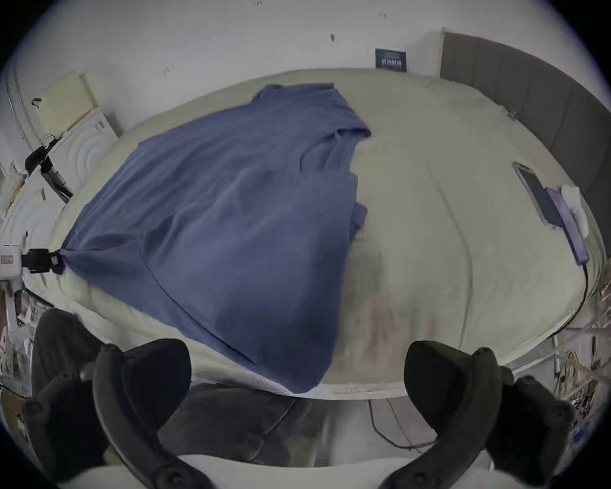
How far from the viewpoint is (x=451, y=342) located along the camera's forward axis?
11.3 cm

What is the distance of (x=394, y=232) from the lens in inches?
6.60

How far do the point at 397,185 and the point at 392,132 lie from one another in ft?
0.434

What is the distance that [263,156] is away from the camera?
251 millimetres

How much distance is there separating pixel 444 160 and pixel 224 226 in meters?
0.297

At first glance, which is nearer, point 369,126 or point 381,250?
point 381,250

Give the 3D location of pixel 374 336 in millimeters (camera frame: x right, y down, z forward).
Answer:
(51, 67, 127)

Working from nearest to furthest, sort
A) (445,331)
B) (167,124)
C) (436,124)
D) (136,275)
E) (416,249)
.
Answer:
(445,331), (416,249), (136,275), (436,124), (167,124)

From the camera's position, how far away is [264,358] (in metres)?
0.127

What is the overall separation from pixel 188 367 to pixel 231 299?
8.3 cm

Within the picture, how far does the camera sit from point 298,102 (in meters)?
0.337

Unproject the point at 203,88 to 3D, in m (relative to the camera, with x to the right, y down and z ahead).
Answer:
(-0.600, -0.937, 0.814)

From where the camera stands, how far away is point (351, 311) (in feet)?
0.462

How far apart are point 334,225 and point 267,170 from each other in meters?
0.119

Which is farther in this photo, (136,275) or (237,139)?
(237,139)

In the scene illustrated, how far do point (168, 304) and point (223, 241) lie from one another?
8.6 cm

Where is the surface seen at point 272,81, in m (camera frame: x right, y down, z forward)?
(-0.125, -0.640, 0.588)

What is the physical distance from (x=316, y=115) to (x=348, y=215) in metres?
0.241

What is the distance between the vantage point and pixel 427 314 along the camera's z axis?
12.8 centimetres

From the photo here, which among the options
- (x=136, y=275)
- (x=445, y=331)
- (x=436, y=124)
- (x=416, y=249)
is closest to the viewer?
(x=445, y=331)

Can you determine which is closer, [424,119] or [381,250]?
[381,250]

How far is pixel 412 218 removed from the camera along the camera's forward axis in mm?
172

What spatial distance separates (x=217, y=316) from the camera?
14.6 cm
